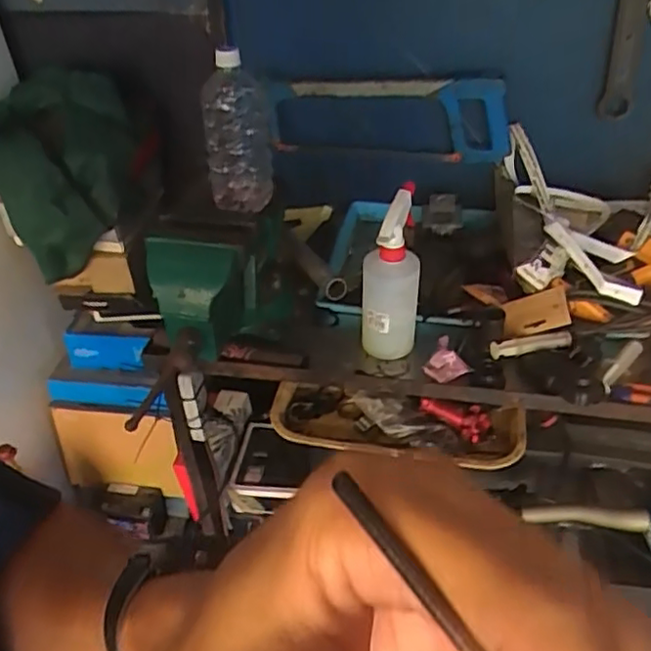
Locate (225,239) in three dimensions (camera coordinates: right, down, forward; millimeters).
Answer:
(-117, -100, 743)

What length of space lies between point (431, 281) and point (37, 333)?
717 mm

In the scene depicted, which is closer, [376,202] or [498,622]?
[498,622]

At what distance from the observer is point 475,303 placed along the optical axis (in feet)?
2.995

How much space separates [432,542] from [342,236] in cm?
95.0

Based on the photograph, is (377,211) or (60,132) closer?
(60,132)

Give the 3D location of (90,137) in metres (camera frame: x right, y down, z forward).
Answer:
(-0.357, -0.286, 0.962)

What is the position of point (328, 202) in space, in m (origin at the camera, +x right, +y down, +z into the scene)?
(0.006, -0.224, 1.159)

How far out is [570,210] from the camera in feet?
3.201

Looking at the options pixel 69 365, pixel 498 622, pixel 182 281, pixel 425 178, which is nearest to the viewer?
pixel 498 622

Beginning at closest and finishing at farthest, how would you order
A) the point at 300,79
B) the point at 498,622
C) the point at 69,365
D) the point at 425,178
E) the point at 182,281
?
the point at 498,622
the point at 182,281
the point at 300,79
the point at 425,178
the point at 69,365

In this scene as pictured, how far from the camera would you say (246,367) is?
0.845 m

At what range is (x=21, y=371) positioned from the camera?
45.83 inches

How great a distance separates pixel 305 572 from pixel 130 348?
1108 mm

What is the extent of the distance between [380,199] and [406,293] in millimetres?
373

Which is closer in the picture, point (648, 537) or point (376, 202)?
point (648, 537)

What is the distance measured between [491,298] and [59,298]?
744 mm

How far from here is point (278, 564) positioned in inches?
5.62

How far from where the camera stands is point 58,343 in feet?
3.867

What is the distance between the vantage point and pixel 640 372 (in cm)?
84.1

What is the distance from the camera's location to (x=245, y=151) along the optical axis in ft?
2.742

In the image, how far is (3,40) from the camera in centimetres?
102.6

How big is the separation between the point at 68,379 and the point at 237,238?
62.8 centimetres
